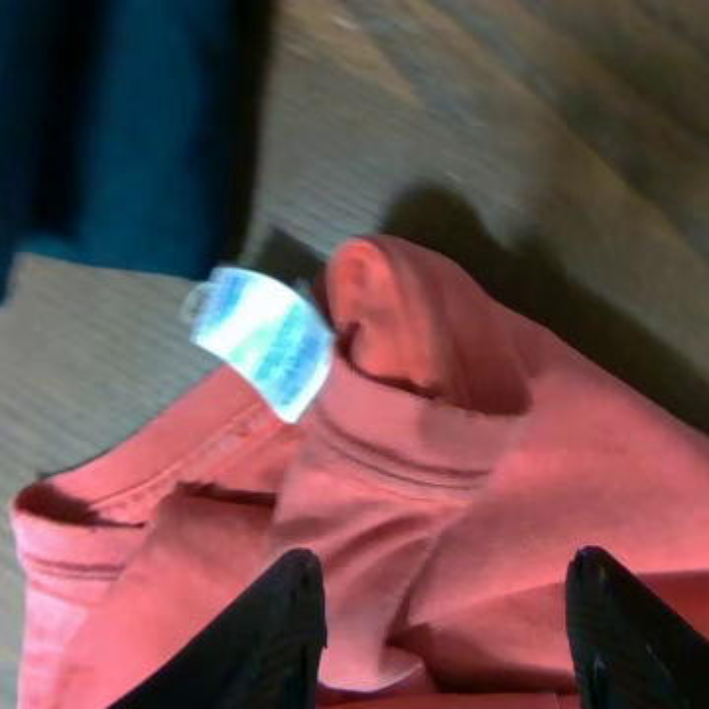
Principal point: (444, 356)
[request] In cm, what are the coordinates of the small white care label in a camera-aligned frame (x right, y down, z forward) whose origin is the gripper's fingertip point?
[reply] [-4.5, -4.1, 6.3]
